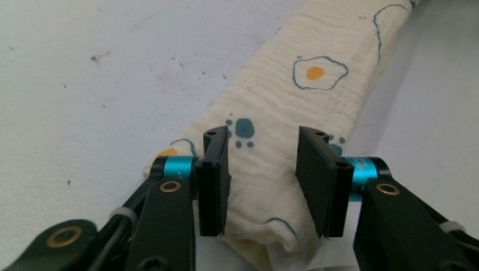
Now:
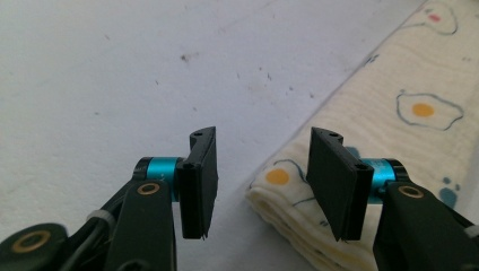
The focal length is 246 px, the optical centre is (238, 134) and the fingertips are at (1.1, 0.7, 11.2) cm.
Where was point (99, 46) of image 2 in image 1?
[4, 58]
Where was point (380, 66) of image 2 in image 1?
[279, 37]
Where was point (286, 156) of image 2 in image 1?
[182, 136]
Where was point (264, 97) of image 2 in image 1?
[176, 85]
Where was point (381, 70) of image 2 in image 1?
[280, 41]
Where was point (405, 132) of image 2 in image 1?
[296, 97]
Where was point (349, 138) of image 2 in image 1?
[244, 109]
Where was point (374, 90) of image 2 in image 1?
[272, 60]
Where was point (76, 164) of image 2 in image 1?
out of view
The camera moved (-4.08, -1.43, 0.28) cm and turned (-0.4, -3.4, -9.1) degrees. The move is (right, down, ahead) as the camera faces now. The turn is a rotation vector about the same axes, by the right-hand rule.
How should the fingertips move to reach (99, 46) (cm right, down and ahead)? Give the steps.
Same point in image 1: (4, 58)
Lens distortion: small
With the camera's turn undone = (4, 58) rotated by (0.4, 3.4, 9.1) degrees = (44, 27)
Disparity in x = 44 - 99 = -55 px
Pixels from centre = 44 - 238 = -194 px
Depth = (focal length * move right - pixels from centre * move ahead) / disparity = (246 * (-4.08) - (-194) * 0.28) / (-55) = (-1003.68 - (-54.32)) / (-55) = -949.36 / (-55) = 17.3 cm
Right of the camera = (x - centre x) * depth / focal length = (99 - 238) * 17.3 / 246 = -9.8 cm
Down from the camera = (y - centre y) * depth / focal length = (46 - 134) * 17.3 / 246 = -6.2 cm
From the fingertips = (right, down, depth) - fingertips = (-9.8, -6.2, 17.3) - (1.1, 0.7, 11.2) = (-10.9, -6.9, 6.1) cm
Would the fingertips close on that exact spot? no
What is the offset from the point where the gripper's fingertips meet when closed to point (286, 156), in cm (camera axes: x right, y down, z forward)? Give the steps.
Same point in image 1: (182, 136)
Lens distortion: small
With the camera's turn undone = (182, 136) rotated by (0.4, 3.4, 9.1) degrees = (198, 127)
Disparity in x = 198 - 286 = -88 px
Pixels from centre = 198 - 238 = -40 px
Depth = (focal length * move right - pixels from centre * move ahead) / disparity = (246 * (-4.08) - (-40) * 0.28) / (-88) = (-1003.68 - (-11.2)) / (-88) = -992.48 / (-88) = 11.3 cm
Right of the camera = (x - centre x) * depth / focal length = (286 - 238) * 11.3 / 246 = 2.2 cm
Down from the camera = (y - centre y) * depth / focal length = (156 - 134) * 11.3 / 246 = 1.0 cm
From the fingertips = (right, down, depth) - fingertips = (2.2, 1.0, 11.3) - (1.1, 0.7, 11.2) = (1.1, 0.3, 0.1) cm
Would the fingertips close on that exact spot? yes
